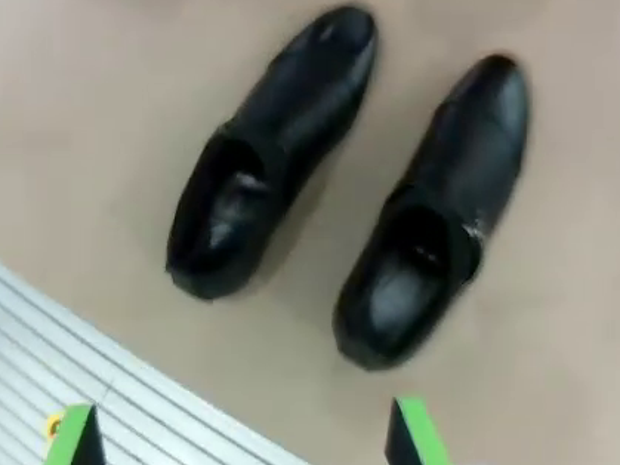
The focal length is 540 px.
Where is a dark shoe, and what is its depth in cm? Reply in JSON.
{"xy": [258, 160], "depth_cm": 39.5}
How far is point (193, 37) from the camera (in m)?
0.480
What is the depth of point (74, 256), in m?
0.503
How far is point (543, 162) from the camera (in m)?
0.399
